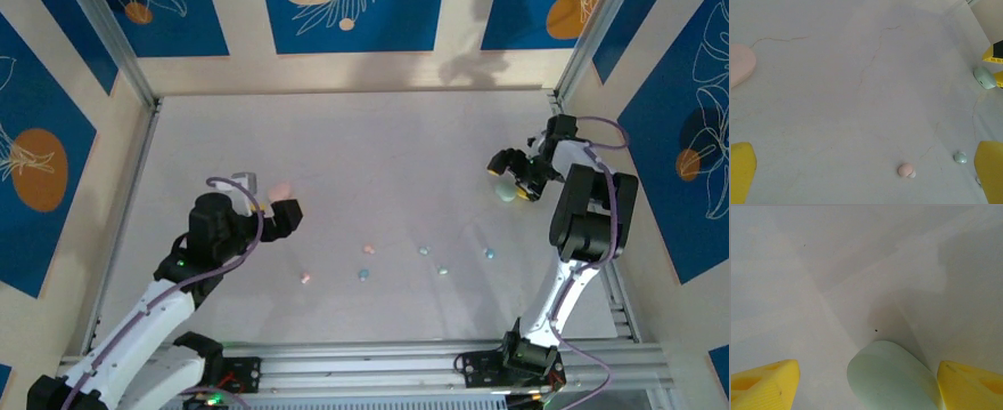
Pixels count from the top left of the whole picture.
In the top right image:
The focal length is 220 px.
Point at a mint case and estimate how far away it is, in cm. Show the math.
Pixel: (985, 78)
Edge pixels: (975, 68), (994, 87)
Size in the image = √((994 - 975)² + (87 - 68)²) = 27 px
Physical size ≈ 6.3 cm
Depth = focal length × physical size / size in the image = 220 × 6.3 / 27 = 51.3 cm
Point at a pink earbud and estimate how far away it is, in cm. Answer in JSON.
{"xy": [906, 170], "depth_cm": 30.1}
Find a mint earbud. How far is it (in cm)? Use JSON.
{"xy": [960, 157], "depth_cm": 37.2}
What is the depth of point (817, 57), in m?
0.329
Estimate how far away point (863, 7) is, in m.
0.448
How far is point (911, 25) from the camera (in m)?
0.511
